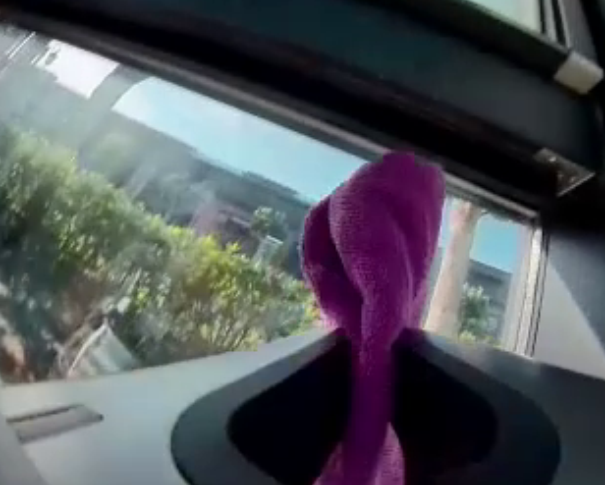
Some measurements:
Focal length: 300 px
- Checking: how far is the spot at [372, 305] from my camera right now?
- Its depth is about 9.9 centimeters.
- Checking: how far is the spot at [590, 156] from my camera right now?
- Its depth is about 13.6 centimeters.
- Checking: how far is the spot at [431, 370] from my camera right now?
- Its depth is about 8.0 centimeters.
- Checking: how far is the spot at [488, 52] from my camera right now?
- Its depth is about 15.8 centimeters.
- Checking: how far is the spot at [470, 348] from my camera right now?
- Its depth is about 8.2 centimeters.
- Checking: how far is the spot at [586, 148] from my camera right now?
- Its depth is about 13.7 centimeters.
